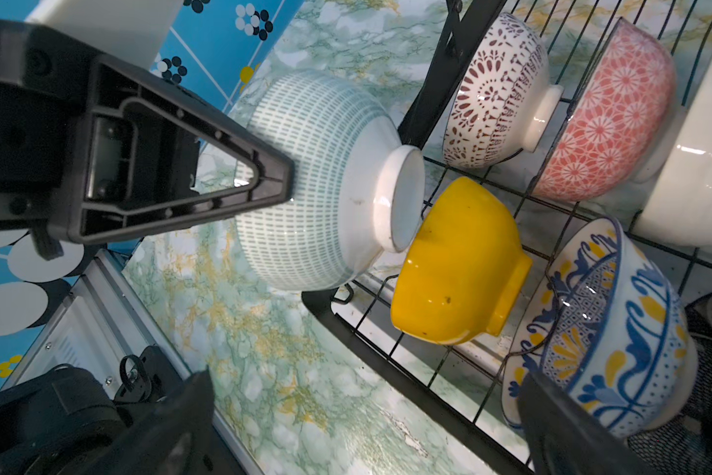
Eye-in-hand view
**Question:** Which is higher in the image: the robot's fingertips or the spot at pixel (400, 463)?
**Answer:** the robot's fingertips

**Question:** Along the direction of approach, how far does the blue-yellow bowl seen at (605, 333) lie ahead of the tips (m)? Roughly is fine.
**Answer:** 0.04

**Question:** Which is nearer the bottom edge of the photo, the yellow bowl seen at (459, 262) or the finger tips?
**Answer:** the finger tips

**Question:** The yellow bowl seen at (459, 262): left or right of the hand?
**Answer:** right

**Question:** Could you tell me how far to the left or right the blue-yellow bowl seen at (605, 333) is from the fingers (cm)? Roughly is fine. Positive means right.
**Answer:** 10

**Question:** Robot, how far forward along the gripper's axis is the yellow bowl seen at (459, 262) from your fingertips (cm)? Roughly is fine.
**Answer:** 9

